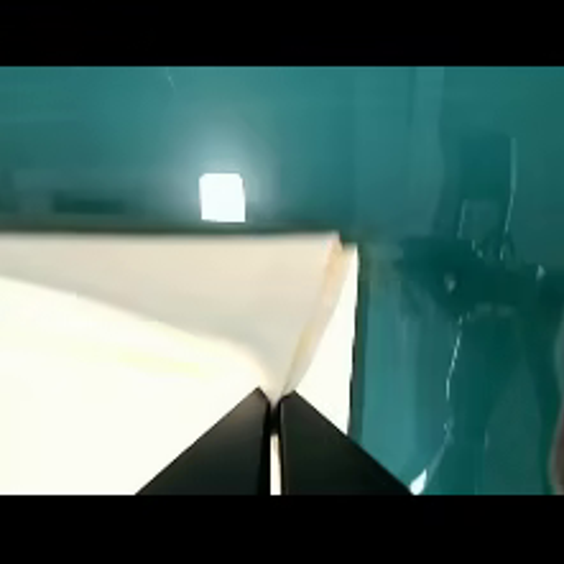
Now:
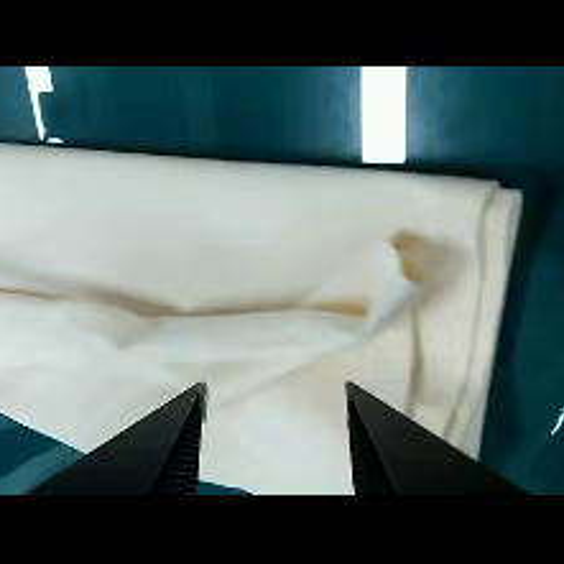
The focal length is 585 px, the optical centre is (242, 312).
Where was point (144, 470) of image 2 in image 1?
on the gripper
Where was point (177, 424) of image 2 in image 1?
on the gripper
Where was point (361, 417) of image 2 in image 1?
on the gripper
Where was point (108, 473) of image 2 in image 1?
on the gripper
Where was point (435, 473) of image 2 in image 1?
on the gripper
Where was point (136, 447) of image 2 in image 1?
on the gripper
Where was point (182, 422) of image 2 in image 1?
on the gripper
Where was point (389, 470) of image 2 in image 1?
on the gripper
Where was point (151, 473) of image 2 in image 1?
on the gripper
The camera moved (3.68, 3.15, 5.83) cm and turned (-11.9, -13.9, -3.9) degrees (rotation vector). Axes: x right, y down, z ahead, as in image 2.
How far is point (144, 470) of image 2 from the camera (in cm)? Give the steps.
In image 1: it moves with the camera, so can't triangulate
Depth: about 11.5 cm
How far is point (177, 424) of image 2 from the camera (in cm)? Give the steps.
In image 1: it moves with the camera, so can't triangulate
Depth: about 13.7 cm
